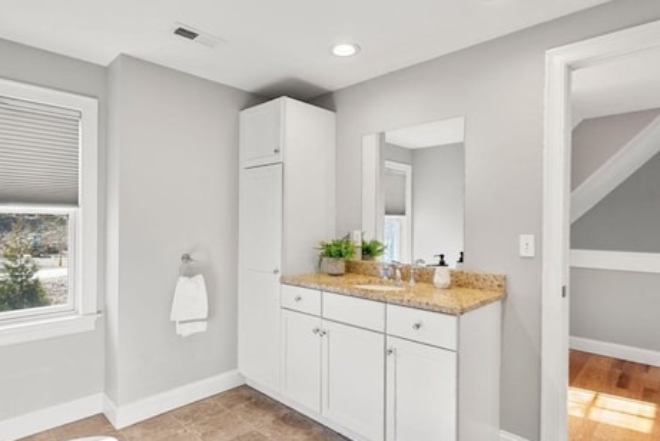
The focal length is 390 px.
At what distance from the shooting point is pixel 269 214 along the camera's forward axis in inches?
110

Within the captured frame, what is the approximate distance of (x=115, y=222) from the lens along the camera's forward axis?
2.45 meters

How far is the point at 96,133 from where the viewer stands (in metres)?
2.53

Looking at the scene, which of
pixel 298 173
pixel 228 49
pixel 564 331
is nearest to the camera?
pixel 564 331

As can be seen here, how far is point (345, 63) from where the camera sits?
2.53 m

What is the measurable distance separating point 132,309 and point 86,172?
94cm

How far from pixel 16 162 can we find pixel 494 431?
10.2 feet

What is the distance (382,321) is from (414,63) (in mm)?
1645

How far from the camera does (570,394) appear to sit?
2.89 metres

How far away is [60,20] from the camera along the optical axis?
6.56 feet

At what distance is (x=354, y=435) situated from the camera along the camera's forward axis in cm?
222

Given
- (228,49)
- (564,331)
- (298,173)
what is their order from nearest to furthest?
(564,331)
(228,49)
(298,173)

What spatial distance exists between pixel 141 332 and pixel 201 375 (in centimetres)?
57

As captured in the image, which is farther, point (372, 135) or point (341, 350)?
point (372, 135)

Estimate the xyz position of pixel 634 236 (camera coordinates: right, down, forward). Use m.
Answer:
(2.89, 0.15, 3.69)

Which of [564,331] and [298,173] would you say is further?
[298,173]

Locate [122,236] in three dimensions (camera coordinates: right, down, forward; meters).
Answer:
(-1.31, 0.10, 2.43)

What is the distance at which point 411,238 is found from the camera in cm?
262

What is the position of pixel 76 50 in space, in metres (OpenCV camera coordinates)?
(-1.56, -1.05, 2.36)

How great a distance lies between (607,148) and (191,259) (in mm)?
3526

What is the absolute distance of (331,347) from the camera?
2.28 metres

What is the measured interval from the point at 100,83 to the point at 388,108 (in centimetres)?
195

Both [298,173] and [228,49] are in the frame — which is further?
[298,173]
